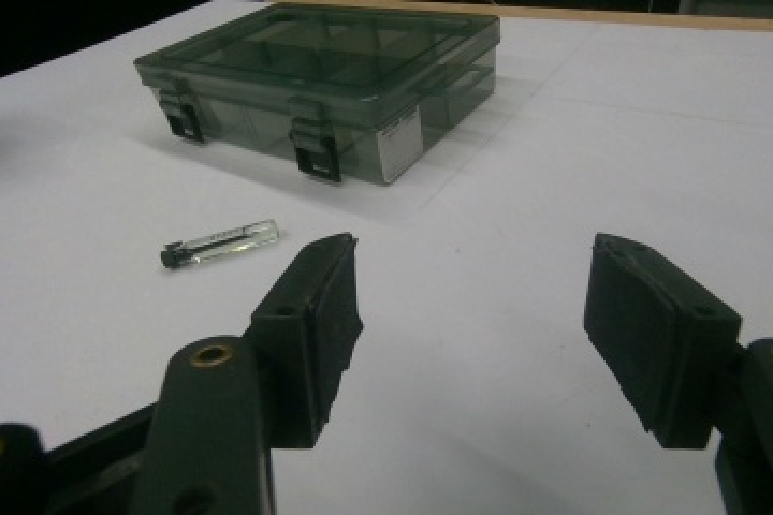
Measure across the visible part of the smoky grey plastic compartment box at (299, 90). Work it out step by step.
True size: about 21.5 cm
Opposite edges: (143, 81), (482, 102)
Size in pixels = sqrt((482 - 143)^2 + (102 - 81)^2) = 340 px
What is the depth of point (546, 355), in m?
0.157
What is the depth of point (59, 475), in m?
0.061
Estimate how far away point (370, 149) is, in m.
0.227
